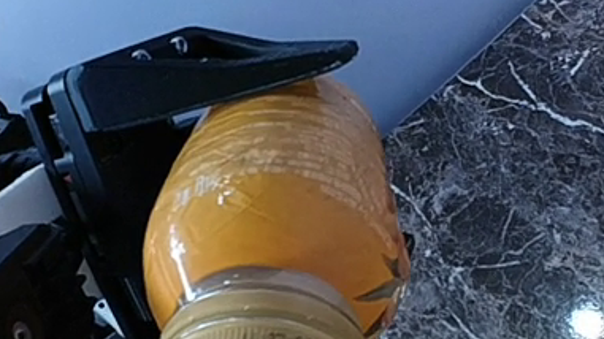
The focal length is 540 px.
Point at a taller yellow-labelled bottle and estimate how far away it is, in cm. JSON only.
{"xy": [276, 257], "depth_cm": 10.2}
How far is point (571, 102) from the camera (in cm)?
49.7
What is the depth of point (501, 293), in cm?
42.2
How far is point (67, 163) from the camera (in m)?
0.16
